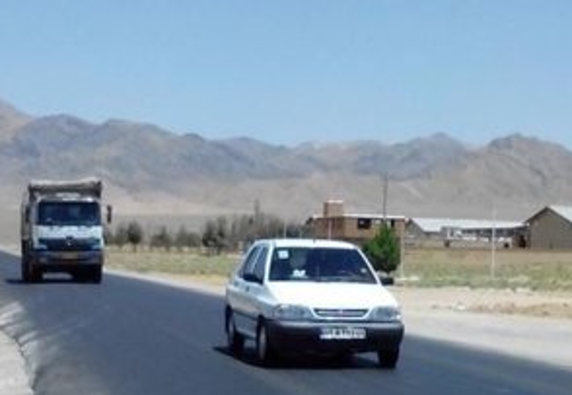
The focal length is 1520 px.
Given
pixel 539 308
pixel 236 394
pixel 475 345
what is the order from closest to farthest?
pixel 236 394 < pixel 475 345 < pixel 539 308

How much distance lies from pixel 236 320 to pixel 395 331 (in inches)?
135

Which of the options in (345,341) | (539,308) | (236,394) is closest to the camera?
(236,394)

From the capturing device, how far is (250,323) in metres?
23.3

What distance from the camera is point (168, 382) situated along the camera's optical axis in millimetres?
19520

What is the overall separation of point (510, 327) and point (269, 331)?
1639 cm

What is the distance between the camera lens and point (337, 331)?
21536 millimetres

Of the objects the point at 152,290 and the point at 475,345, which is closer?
the point at 475,345

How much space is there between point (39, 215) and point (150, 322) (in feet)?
75.4

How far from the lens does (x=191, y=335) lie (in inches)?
1128

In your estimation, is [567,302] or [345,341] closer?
[345,341]

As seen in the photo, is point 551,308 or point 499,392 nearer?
point 499,392

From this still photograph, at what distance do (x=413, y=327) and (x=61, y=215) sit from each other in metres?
23.3

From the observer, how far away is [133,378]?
65.8 feet

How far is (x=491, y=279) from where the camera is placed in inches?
3082

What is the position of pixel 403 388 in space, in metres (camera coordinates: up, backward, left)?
(-2.42, -19.31, -1.50)

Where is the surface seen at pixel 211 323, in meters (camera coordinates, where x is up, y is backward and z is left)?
(-2.71, -32.62, 1.60)

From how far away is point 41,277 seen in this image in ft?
194

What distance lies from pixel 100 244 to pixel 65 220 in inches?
60.1

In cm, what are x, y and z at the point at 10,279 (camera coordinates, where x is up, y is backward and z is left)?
(-332, -6185, 1116)

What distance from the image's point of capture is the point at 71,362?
74.1 ft

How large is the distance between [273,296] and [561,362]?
6.00m

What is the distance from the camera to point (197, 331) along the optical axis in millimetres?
29836
